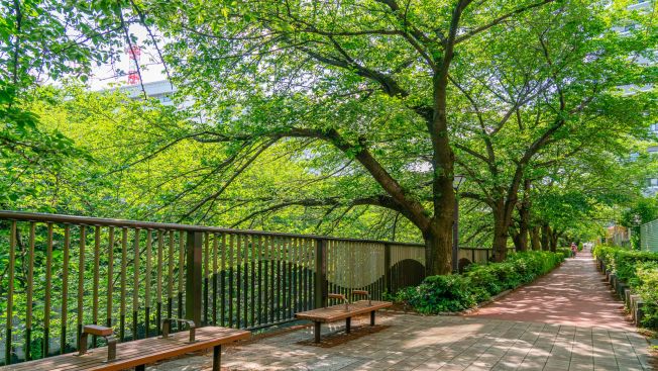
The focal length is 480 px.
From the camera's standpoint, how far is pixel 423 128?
12.4 meters

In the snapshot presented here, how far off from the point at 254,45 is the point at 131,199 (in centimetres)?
414

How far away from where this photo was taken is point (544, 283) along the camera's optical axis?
18.2m

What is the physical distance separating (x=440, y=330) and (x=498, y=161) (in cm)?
939

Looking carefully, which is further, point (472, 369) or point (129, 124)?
point (129, 124)

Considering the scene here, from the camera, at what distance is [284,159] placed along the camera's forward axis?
48.0 feet

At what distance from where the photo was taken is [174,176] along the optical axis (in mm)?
10023

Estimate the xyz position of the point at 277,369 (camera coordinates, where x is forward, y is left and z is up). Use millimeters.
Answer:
(4664, 501, -1770)

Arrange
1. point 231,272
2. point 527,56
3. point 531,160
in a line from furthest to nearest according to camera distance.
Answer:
1. point 531,160
2. point 527,56
3. point 231,272

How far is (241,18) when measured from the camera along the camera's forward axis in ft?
25.8

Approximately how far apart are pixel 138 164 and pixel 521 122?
13.5 meters

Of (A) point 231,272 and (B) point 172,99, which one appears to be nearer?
(A) point 231,272

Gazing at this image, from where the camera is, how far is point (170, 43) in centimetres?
1016

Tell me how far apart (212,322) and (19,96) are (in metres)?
3.92

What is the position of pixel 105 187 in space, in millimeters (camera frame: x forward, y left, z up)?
(9023, 4168, -38)

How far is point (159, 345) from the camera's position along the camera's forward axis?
3.89m

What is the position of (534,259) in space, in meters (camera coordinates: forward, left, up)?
(20.36, -8.64, -3.10)

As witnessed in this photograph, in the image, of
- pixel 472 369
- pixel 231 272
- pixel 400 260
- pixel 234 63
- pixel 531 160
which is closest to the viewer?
pixel 472 369

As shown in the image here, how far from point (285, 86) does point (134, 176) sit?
3.78 m

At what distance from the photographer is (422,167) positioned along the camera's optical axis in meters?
15.8

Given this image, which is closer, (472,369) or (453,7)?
(472,369)

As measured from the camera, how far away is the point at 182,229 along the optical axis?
5031 mm

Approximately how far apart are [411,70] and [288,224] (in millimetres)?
5785
